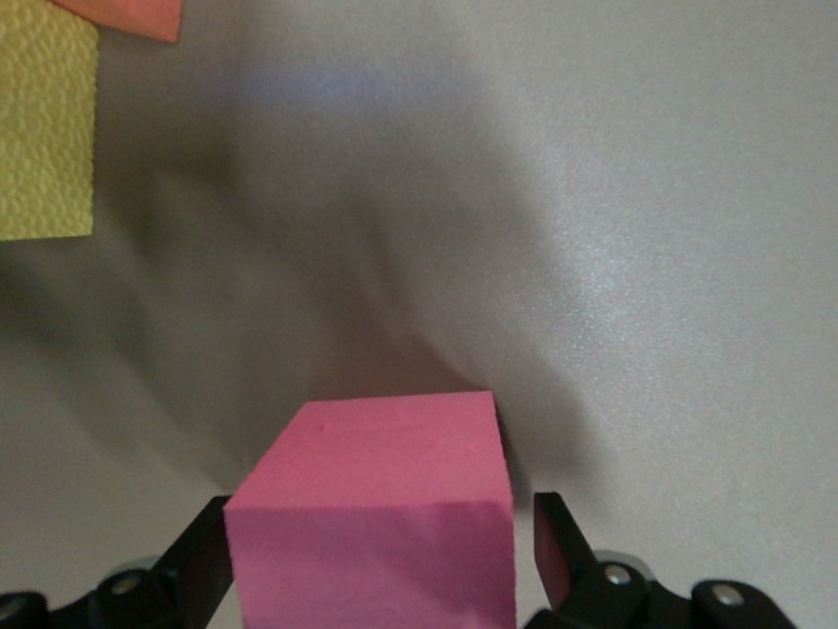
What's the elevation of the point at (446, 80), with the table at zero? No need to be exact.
0 centimeters

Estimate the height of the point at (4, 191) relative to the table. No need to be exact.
3 centimeters

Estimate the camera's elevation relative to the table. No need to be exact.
15 centimeters

